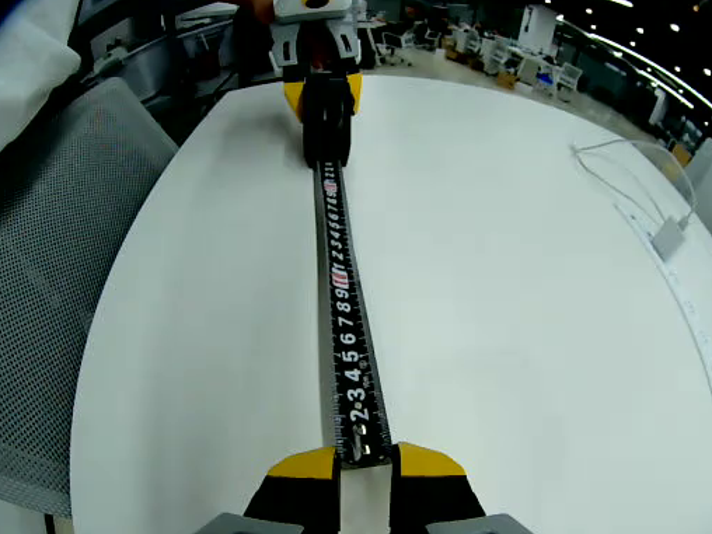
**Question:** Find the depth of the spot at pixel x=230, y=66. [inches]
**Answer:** It's about 38.9 in away.

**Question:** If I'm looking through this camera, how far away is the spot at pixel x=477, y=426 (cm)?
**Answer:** The camera is 13.0 cm from the spot at pixel x=477, y=426.

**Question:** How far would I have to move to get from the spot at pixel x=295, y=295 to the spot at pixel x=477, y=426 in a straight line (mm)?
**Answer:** 130 mm or so.

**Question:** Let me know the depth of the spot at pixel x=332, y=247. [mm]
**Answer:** It's about 194 mm away.

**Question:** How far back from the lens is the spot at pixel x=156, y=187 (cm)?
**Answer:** It's 28.4 cm away.

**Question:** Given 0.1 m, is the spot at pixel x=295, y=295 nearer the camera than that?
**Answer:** no

